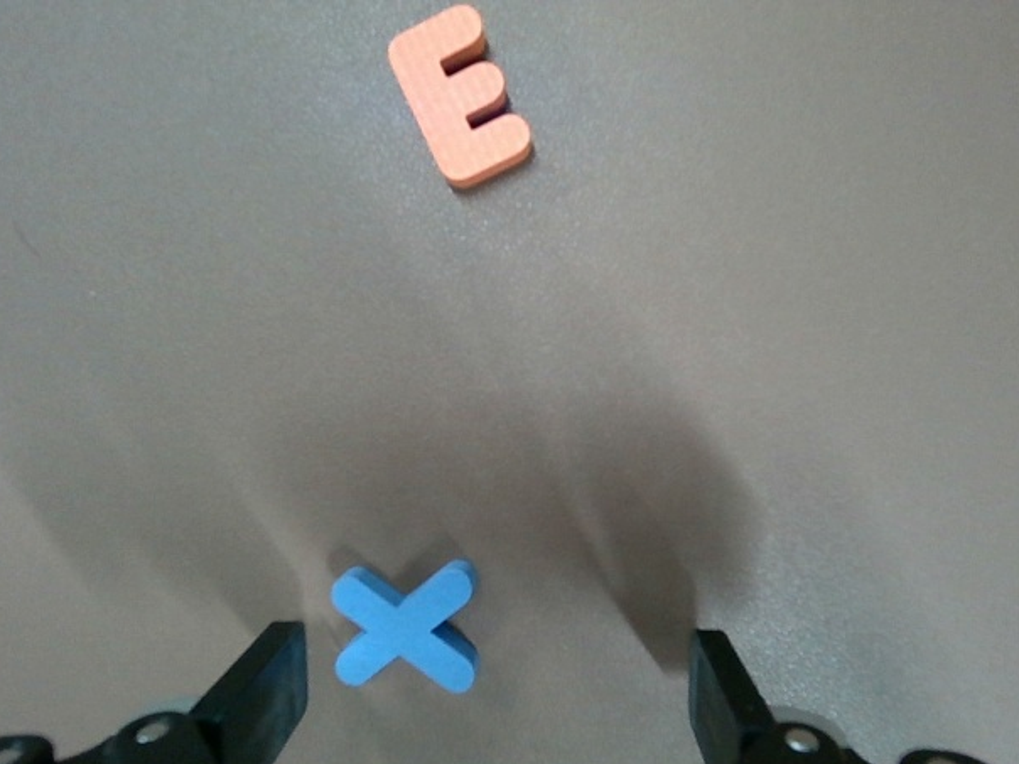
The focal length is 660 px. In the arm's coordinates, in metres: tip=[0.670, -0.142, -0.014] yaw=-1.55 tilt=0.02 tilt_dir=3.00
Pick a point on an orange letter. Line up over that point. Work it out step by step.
Orange letter: pixel (473, 147)
Going straight down, the gripper lands at: (499, 659)
Gap right in the picture ≈ -0.001 m
Gap up in the picture ≈ 0.119 m
Picture right, in the arm's axes = (cos(yaw), sin(yaw)) = (cos(-1.55), sin(-1.55)) = (0.021, -1.000)
Picture up, in the arm's axes = (-sin(yaw), cos(yaw)) = (1.000, 0.021)
Move = gap right · picture right + gap up · picture up = -0.001 · (0.021, -1.000) + 0.119 · (1.000, 0.021) = (0.119, 0.003) m
New position = tip + move = (0.670, -0.142) + (0.119, 0.003) = (0.789, -0.139) m
Distance to move = √(0.119² + 0.003²) = 0.119 m
Lined up already (within 0.02 m)? 0.119 ≥ 0.02, so no
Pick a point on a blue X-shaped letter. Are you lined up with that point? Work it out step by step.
Blue X-shaped letter: pixel (409, 628)
Going straight down, the gripper lands at: (499, 659)
Gap right in the picture ≈ -0.019 m
Gap up in the picture ≈ 0.016 m
Picture right, in the arm's axes = (cos(yaw), sin(yaw)) = (cos(-1.55), sin(-1.55)) = (0.021, -1.000)
Picture up, in the arm's axes = (-sin(yaw), cos(yaw)) = (1.000, 0.021)
Move = gap right · picture right + gap up · picture up = -0.019 · (0.021, -1.000) + 0.016 · (1.000, 0.021) = (0.016, 0.019) m
New position = tip + move = (0.670, -0.142) + (0.016, 0.019) = (0.686, -0.123) m
Distance to move = √(0.016² + 0.019²) = 0.025 m
Lined up (within 0.02 m)? 0.025 ≥ 0.02, so no
